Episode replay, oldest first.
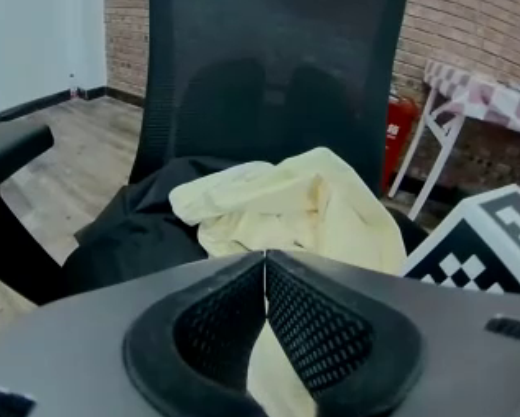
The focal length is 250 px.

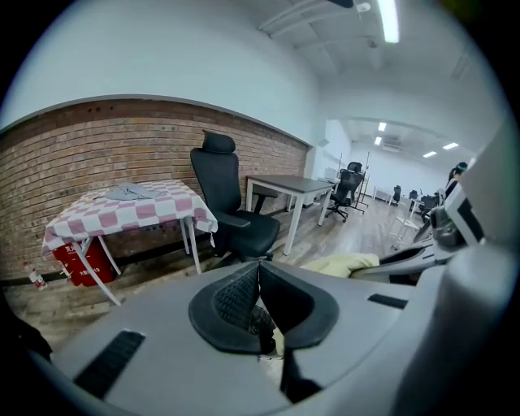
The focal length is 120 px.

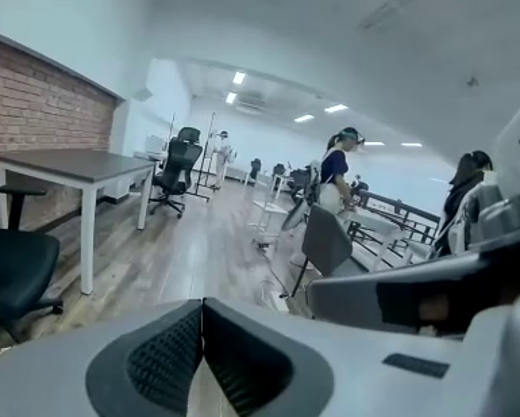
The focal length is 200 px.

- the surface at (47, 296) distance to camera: 27in
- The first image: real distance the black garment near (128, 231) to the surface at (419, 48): 52in
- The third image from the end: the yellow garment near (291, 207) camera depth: 14in
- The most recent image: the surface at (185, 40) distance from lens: 77in
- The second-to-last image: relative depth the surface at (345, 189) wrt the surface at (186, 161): 44in
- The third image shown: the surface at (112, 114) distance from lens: 74in
